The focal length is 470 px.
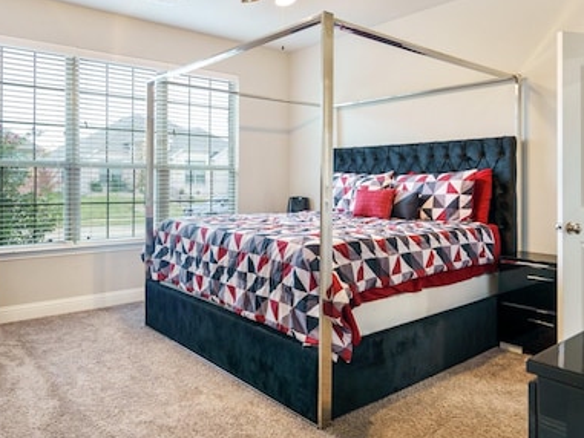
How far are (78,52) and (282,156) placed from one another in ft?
8.12

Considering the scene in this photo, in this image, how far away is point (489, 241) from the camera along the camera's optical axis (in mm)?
3331

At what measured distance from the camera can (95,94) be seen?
13.6 ft

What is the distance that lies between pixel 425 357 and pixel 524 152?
184cm

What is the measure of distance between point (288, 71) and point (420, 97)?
1937 mm

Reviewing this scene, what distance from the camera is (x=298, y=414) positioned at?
7.80 ft

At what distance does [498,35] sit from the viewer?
3679mm

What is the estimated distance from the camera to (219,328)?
2.85m

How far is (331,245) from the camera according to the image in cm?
225

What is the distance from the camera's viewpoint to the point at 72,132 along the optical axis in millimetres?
4057

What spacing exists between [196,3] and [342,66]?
171cm

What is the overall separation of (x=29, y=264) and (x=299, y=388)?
2.74m

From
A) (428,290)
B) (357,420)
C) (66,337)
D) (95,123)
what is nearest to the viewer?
(357,420)

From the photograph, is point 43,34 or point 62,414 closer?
point 62,414

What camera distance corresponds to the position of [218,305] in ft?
9.48

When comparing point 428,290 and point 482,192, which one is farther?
point 482,192

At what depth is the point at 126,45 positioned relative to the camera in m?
4.27

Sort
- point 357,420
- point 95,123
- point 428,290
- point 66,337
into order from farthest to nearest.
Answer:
point 95,123 → point 66,337 → point 428,290 → point 357,420

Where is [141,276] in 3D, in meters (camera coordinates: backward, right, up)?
(-4.56, -1.46, -0.54)

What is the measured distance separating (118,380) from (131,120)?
2.55m

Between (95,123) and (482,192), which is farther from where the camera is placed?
(95,123)

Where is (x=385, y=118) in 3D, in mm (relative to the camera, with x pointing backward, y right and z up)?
(-4511, 902, 984)

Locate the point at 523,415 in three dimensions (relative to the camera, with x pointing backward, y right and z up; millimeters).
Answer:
(-2398, 1112, -938)
